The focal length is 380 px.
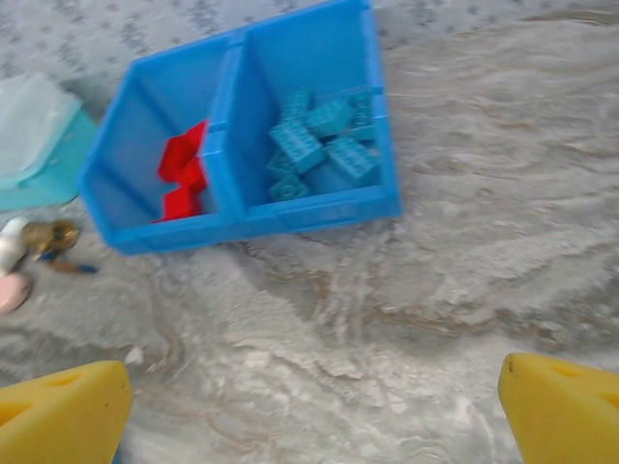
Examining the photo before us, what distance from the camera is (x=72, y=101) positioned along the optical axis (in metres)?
0.540

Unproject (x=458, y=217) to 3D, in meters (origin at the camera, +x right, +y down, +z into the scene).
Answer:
(0.138, -0.014, 0.351)

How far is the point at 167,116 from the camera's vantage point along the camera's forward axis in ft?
1.691

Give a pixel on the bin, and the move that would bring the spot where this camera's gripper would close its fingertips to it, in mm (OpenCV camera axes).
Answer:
[290, 217], offset (-20, -50, 256)

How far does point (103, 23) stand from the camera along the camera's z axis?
52.7 centimetres

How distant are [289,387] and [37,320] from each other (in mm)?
329

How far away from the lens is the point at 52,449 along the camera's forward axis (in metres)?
0.068

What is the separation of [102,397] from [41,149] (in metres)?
0.533

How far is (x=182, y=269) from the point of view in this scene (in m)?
0.416

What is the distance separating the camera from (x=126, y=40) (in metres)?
0.546

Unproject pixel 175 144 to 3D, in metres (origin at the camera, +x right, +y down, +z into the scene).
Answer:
(-0.179, -0.116, 0.497)

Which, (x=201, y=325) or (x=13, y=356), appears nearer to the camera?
(x=201, y=325)

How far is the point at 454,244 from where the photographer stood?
338mm

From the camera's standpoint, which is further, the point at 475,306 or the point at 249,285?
the point at 249,285

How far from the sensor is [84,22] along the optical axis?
527 mm

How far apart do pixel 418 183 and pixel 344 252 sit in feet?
0.347

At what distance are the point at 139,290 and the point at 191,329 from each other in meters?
0.090

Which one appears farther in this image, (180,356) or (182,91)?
(182,91)
